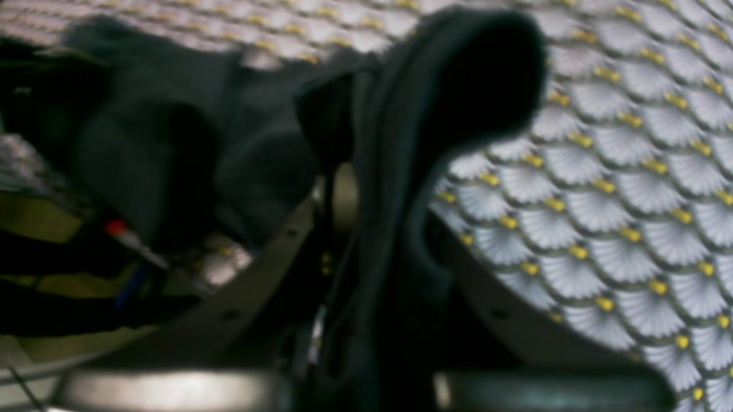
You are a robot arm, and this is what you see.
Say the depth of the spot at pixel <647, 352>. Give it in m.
0.163m.
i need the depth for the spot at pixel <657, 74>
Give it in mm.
179mm.
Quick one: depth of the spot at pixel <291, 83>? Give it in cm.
23.3cm.
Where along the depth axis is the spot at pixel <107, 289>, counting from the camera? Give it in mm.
1090mm.
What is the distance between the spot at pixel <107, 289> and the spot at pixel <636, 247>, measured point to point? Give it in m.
1.428m.
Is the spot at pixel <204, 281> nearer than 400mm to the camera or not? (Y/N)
Y.
